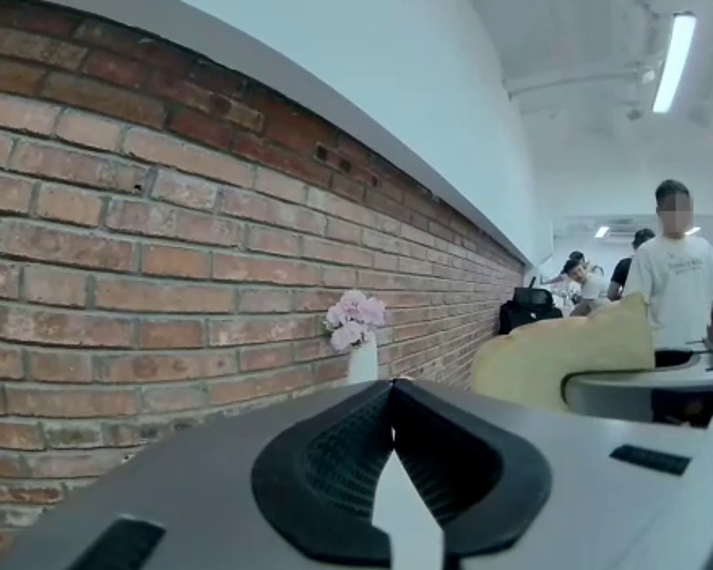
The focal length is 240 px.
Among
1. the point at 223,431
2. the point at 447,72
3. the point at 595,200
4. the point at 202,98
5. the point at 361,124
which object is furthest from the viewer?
the point at 595,200

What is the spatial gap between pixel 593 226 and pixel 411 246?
16.766 feet

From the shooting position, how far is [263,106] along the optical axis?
0.416m

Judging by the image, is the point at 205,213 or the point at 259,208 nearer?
the point at 205,213

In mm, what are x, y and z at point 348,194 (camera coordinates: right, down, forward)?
(-24, -232, 602)

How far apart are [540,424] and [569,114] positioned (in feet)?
11.686

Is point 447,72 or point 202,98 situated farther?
point 447,72

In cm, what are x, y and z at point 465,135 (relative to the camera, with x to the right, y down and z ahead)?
(41.0, -58.4, 79.0)

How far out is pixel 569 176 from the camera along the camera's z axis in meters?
2.445

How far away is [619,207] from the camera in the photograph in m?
2.069

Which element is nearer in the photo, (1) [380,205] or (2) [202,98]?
(2) [202,98]

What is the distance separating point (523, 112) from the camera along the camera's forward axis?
79.48 inches

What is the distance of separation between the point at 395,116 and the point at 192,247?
50.4cm

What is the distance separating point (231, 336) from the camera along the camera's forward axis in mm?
436

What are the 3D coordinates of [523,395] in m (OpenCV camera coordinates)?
(0.114, 0.081, 0.141)

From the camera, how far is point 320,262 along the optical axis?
0.565m

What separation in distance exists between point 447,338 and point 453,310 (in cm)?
13.9

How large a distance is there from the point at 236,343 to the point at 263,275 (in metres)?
0.138

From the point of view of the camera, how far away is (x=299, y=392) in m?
0.545

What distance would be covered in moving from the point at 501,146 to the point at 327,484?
1.690 meters

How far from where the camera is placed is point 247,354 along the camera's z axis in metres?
0.459

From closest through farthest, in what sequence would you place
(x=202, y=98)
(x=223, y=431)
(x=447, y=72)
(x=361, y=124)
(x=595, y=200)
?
(x=223, y=431) → (x=202, y=98) → (x=361, y=124) → (x=447, y=72) → (x=595, y=200)

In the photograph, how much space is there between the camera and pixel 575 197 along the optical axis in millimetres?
2471
